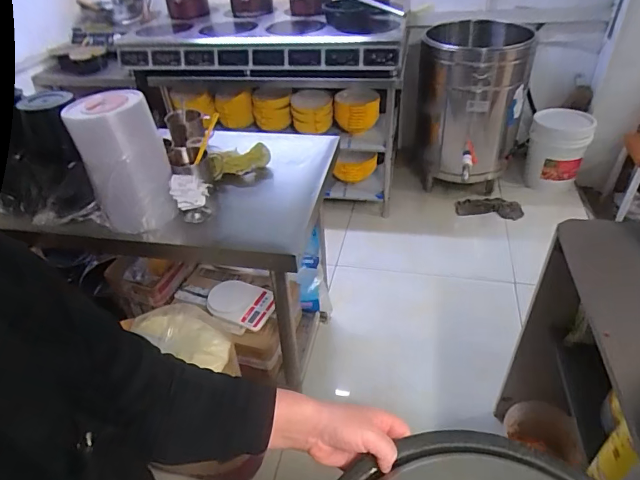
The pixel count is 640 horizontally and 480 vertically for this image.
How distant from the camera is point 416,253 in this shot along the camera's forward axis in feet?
6.942

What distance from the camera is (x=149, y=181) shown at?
106.5cm

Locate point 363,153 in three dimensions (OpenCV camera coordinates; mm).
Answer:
(210, -423, 2153)

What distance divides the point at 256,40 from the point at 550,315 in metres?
1.564

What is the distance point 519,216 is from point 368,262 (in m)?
0.868

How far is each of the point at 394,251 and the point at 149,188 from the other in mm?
1307

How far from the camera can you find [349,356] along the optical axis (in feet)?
6.258

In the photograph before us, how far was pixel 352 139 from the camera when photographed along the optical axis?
2138mm

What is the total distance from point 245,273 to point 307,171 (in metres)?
0.474

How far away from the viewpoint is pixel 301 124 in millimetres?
2077

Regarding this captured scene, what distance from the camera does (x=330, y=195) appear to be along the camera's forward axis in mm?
2296

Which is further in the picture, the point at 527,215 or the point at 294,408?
the point at 527,215

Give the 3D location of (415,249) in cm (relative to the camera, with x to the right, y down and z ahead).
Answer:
(45.9, 4.4, 213.1)

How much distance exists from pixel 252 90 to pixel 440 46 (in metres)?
0.891

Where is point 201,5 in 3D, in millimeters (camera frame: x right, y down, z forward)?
(-585, -1164, 2193)

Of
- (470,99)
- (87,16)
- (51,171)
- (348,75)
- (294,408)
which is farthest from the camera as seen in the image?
(87,16)

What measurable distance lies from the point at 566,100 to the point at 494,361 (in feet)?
5.479

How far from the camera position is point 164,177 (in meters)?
1.084

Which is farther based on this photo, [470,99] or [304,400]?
[470,99]

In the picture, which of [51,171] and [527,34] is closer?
[51,171]

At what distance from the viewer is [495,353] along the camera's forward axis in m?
1.722

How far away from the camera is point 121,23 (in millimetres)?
2293

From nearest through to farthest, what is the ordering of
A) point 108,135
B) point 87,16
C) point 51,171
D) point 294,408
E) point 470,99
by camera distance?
point 294,408, point 108,135, point 51,171, point 470,99, point 87,16
